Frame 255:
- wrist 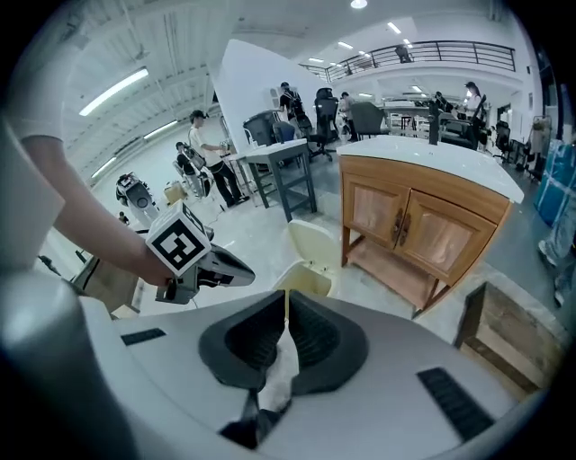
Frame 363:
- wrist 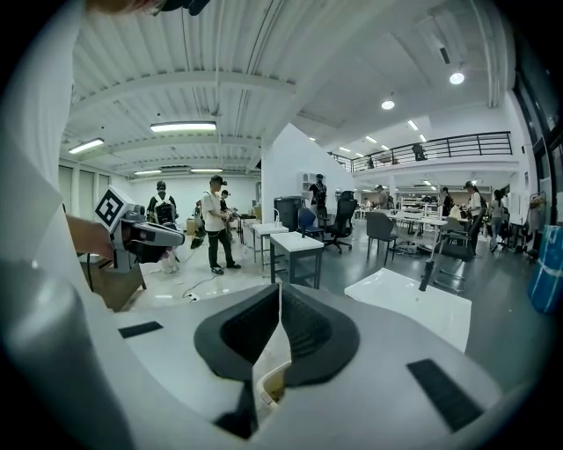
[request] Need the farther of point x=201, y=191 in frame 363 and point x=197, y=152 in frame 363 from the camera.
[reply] Point x=201, y=191 in frame 363
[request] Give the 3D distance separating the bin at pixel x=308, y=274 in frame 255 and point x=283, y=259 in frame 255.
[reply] 570mm
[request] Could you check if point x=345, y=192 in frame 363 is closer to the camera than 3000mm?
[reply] Yes
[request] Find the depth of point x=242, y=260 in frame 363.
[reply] 2707mm
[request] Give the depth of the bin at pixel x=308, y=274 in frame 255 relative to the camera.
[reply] 585mm
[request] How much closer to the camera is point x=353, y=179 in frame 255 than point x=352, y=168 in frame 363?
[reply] 4589mm
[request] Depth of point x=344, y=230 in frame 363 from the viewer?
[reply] 2257mm
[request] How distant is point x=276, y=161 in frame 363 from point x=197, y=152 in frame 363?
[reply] 2658mm
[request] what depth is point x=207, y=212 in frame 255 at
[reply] 2439mm
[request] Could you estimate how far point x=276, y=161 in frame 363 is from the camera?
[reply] 3468mm
